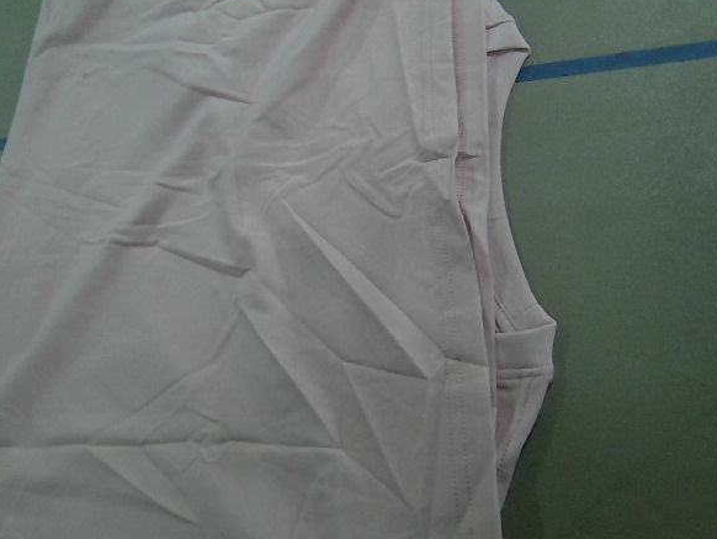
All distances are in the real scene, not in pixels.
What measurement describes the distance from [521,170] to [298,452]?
0.578 feet

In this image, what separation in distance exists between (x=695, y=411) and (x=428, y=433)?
0.110 metres

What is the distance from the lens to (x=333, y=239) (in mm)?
303

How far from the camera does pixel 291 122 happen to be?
0.338 m

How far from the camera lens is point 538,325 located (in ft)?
0.842

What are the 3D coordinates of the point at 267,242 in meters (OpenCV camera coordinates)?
(-0.050, -0.015, 0.316)

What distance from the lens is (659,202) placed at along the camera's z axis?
26.0 centimetres

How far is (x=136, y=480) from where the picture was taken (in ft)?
0.961

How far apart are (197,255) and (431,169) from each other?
0.141 meters

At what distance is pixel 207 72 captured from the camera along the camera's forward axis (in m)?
0.371

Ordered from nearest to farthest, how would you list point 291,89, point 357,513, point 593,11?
point 357,513 → point 593,11 → point 291,89

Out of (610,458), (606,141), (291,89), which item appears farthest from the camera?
(291,89)

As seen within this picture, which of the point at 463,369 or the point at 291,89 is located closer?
the point at 463,369

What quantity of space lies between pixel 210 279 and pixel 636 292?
21.7 centimetres

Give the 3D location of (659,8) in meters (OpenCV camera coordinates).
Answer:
(0.157, -0.136, 0.291)

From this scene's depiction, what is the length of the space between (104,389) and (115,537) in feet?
0.249

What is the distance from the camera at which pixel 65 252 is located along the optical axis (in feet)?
1.167

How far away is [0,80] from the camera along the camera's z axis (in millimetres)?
436

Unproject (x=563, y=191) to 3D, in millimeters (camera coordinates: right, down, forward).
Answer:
(100, -38, 275)

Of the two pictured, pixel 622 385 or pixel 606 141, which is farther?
pixel 606 141

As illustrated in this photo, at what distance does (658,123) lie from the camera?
27.2 centimetres

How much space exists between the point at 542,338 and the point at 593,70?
14.4 centimetres

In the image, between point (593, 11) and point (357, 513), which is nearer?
point (357, 513)
